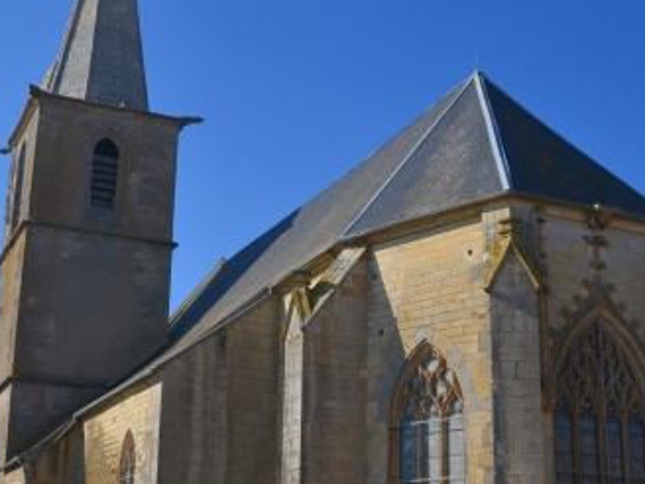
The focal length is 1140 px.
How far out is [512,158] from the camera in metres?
17.0

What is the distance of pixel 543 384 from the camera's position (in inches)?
591

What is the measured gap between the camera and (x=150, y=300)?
26816 mm

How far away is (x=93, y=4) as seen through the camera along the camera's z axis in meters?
29.8

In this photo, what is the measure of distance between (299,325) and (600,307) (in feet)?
14.0

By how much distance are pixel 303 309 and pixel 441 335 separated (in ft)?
7.21

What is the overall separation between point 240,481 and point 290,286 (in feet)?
10.6

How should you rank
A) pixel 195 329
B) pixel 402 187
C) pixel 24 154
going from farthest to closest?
pixel 24 154, pixel 195 329, pixel 402 187

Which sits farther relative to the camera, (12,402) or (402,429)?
(12,402)

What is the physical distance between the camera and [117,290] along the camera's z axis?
26576 mm

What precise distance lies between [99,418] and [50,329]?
4.51m

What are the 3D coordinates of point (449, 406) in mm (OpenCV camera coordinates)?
(1738, 2254, 15659)

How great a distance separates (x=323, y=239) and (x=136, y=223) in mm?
8845

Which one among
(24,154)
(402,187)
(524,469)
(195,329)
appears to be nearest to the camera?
(524,469)

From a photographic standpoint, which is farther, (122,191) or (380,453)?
(122,191)

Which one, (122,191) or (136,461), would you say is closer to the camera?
(136,461)

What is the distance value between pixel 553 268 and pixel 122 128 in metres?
14.8

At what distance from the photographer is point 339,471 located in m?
16.0

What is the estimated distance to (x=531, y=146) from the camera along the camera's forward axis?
58.6ft

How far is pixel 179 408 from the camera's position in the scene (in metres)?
17.8

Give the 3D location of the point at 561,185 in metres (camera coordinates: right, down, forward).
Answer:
(3.49, -0.82, 16.79)

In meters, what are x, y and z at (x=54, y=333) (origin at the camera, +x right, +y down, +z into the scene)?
(-6.07, 2.07, 25.55)

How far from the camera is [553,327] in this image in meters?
15.5
